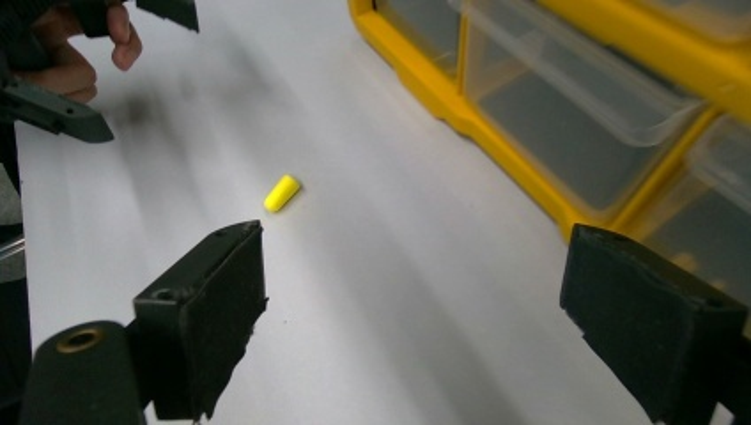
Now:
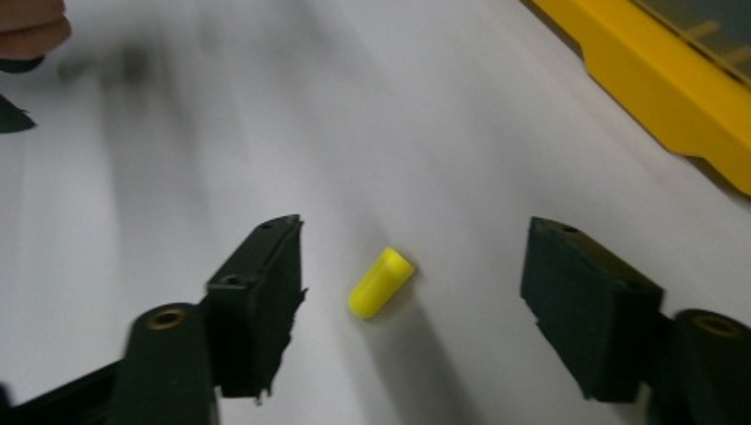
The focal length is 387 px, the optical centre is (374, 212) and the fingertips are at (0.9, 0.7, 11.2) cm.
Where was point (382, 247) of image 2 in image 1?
[283, 175]
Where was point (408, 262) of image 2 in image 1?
[297, 182]
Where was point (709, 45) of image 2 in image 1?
[441, 64]
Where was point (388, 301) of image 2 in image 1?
[286, 203]
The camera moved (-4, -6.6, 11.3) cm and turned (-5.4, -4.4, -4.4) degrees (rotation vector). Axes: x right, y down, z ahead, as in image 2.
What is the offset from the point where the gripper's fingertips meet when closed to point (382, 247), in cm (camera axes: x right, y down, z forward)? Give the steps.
Same point in image 1: (283, 175)
Lens distortion: small
Corrected for the turn = (283, 175) rotated by (5.4, 4.4, 4.4) degrees = (317, 133)
Parallax in y = 133 - 247 = -114 px
Pixels from centre = 133 - 212 = -79 px
Depth = (focal length * move down - pixels from centre * move ahead) / parallax = (387 * (-6.6) - (-79) * 11.3) / (-114) = (-2554.2 - (-892.7)) / (-114) = -1661.5 / (-114) = 14.6 cm
Right of the camera = (x - centre x) * depth / focal length = (382 - 374) * 14.6 / 387 = 0.3 cm
Down from the camera = (y - centre y) * depth / focal length = (247 - 212) * 14.6 / 387 = 1.3 cm
Offset = (right, down, depth) - fingertips = (0.3, 1.3, 14.6) - (0.9, 0.7, 11.2) = (-0.6, 0.6, 3.4) cm
Between the fingers? no
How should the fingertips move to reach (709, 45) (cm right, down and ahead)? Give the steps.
Same point in image 1: (441, 64)
Lens distortion: small
Corrected for the turn = (441, 64) rotated by (5.4, 4.4, 4.4) degrees = (489, 25)
Parallax in x = 489 - 709 = -220 px
Pixels from centre = 489 - 374 = 115 px
Depth = (focal length * move right - pixels from centre * move ahead) / parallax = (387 * (-4) - 115 * 11.3) / (-220) = (-1548 - 1299.5) / (-220) = -2847.5 / (-220) = 12.9 cm
Right of the camera = (x - centre x) * depth / focal length = (709 - 374) * 12.9 / 387 = 11.2 cm
Down from the camera = (y - centre y) * depth / focal length = (45 - 212) * 12.9 / 387 = -5.6 cm
Offset = (right, down, depth) - fingertips = (11.2, -5.6, 12.9) - (0.9, 0.7, 11.2) = (10.3, -6.3, 1.7) cm
Between the fingers? no
